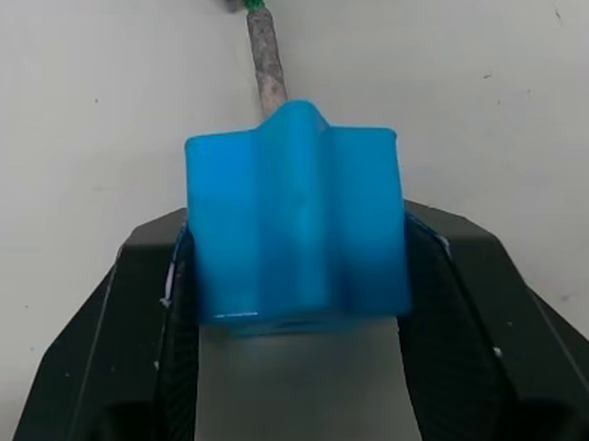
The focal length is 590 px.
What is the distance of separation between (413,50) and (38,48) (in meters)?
0.073

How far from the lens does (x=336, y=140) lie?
85mm

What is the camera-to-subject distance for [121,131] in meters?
0.105

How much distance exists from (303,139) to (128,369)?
0.121 ft

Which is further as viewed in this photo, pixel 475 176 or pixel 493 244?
pixel 475 176

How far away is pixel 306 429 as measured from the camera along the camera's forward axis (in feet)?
0.301

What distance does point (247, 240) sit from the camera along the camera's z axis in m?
0.082

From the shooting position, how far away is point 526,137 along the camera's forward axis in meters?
0.110

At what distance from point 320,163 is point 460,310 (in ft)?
0.084

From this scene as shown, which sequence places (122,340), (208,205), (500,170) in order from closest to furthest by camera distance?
(122,340) → (208,205) → (500,170)

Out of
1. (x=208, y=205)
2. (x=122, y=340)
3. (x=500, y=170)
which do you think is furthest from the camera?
(x=500, y=170)

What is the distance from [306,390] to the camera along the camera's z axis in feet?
0.309

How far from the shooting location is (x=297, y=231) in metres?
0.076

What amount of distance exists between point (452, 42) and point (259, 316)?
69mm

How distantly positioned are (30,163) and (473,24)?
0.291 feet

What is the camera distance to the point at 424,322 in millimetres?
80

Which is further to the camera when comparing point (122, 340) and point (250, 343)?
point (250, 343)

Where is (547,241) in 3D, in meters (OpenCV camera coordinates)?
(0.043, 0.003, 0.105)

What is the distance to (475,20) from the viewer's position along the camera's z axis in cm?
11.7

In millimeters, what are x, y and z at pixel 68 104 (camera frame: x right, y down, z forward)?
(-43, -22, 107)

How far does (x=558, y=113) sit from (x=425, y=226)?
0.048 metres

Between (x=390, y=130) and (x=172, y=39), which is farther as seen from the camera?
(x=172, y=39)

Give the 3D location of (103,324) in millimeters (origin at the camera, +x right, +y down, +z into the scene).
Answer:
(-21, 12, 65)
